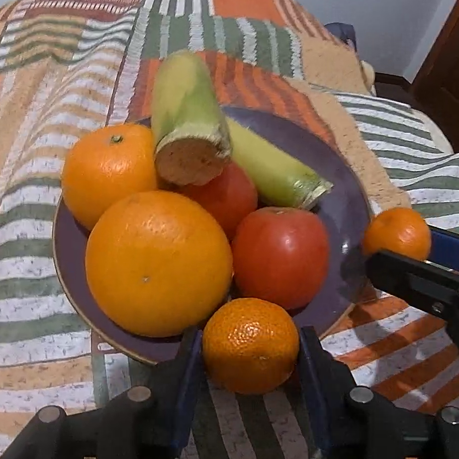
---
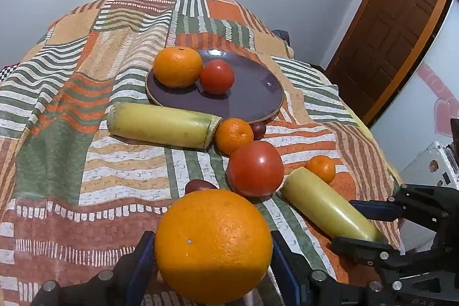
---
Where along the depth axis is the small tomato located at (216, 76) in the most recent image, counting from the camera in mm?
237 millimeters.

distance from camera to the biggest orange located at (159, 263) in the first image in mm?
111 millimeters.

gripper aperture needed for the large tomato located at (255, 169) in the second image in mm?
49 millimeters.

